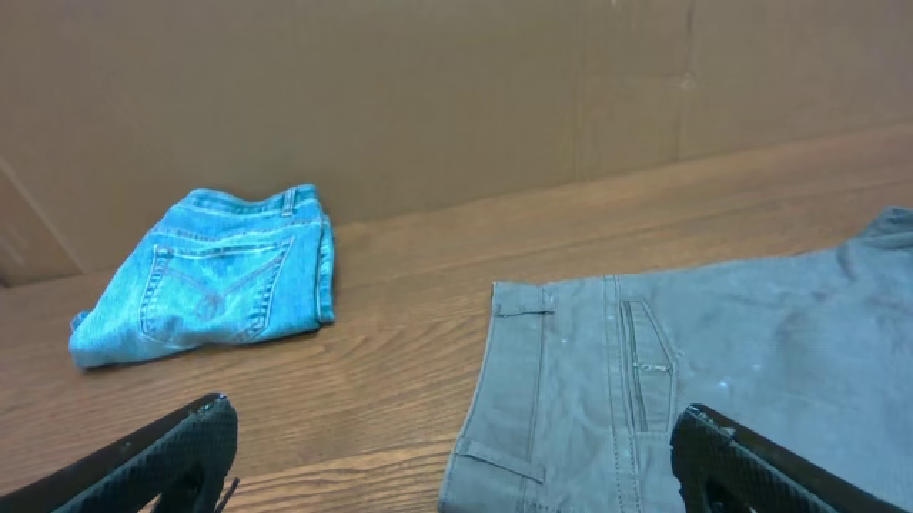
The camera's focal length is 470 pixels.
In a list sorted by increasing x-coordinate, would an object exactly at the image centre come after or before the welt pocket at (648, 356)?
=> before
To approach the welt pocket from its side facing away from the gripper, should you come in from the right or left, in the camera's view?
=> right
